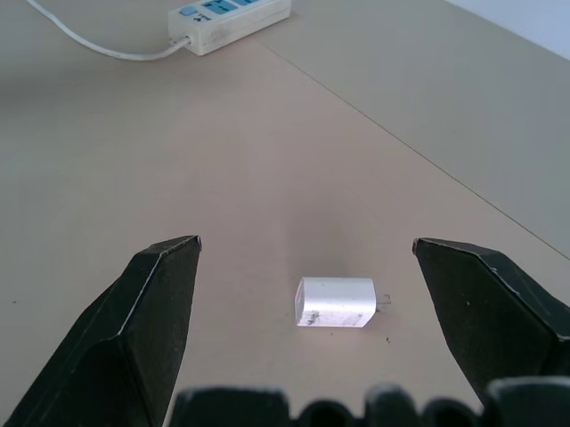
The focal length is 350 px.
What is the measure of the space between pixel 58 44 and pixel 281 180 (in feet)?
0.995

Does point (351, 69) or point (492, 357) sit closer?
point (492, 357)

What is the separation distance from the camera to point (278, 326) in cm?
23.7

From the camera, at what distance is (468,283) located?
7.6 centimetres

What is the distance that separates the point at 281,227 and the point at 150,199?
0.108m

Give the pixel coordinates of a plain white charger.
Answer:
(336, 303)

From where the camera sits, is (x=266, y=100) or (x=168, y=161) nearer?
(x=168, y=161)

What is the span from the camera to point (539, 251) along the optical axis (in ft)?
0.984

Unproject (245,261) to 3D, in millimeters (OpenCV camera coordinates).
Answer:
(-26, 37, 263)

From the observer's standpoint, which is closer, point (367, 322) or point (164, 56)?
point (367, 322)

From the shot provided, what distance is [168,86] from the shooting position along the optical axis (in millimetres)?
370

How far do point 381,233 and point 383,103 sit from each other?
0.183 meters

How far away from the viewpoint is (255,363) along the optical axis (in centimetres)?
22.1

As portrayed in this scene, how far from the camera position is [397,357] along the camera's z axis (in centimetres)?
23.0

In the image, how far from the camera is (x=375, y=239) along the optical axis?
28.9 cm

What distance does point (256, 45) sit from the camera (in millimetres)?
436

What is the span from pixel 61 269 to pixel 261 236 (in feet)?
0.472

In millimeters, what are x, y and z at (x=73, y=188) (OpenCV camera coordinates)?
(-167, -20, 281)
